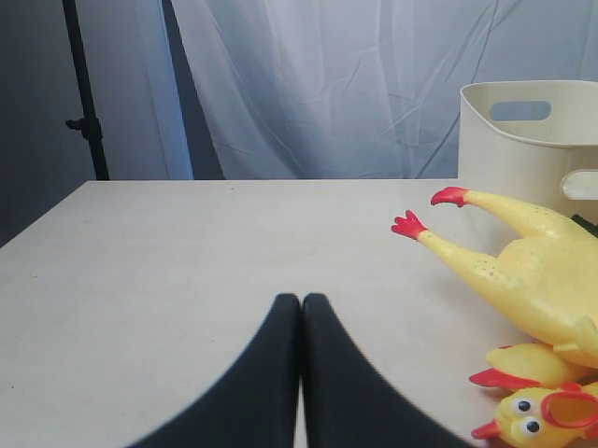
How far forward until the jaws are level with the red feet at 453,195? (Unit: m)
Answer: Approximately 0.293 metres.
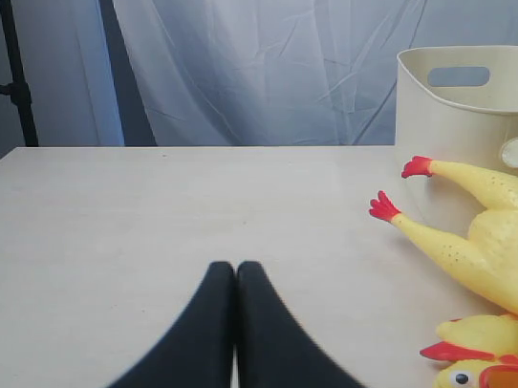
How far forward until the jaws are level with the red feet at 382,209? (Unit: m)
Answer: Approximately 0.312 metres.
